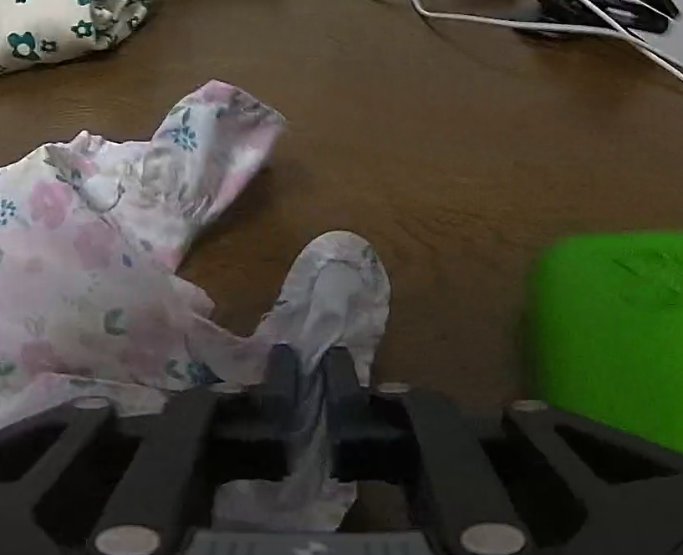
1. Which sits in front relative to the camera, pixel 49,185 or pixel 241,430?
Pixel 241,430.
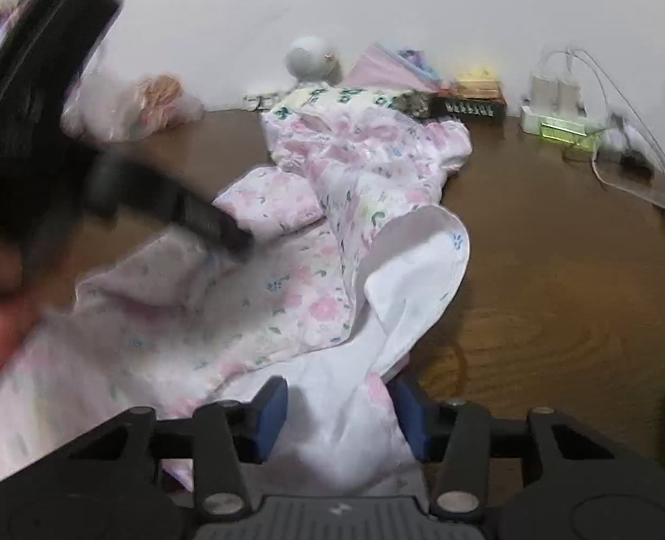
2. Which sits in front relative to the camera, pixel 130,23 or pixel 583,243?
Pixel 583,243.
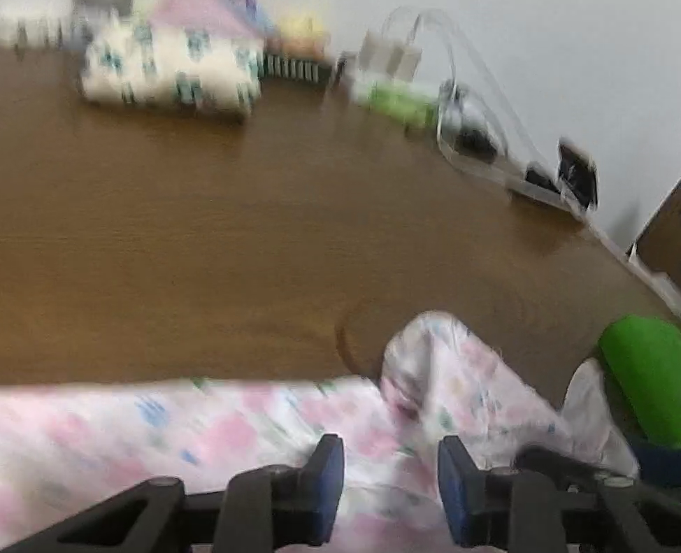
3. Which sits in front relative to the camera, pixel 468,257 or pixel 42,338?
Pixel 42,338.
